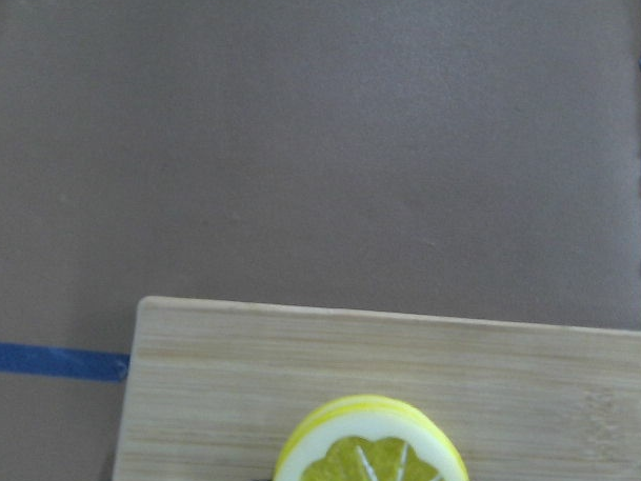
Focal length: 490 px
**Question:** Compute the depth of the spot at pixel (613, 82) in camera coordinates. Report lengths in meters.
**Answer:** The spot at pixel (613, 82) sits about 0.203m away.

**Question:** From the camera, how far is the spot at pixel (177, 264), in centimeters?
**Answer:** 18.5cm, roughly.

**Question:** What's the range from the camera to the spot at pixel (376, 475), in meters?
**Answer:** The camera is 0.122m from the spot at pixel (376, 475).

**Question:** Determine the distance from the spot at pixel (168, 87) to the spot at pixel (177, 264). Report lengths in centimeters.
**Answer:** ~7.3cm

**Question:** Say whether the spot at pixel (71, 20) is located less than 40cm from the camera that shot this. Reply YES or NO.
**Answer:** YES

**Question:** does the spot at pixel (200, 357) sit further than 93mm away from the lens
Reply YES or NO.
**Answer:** YES

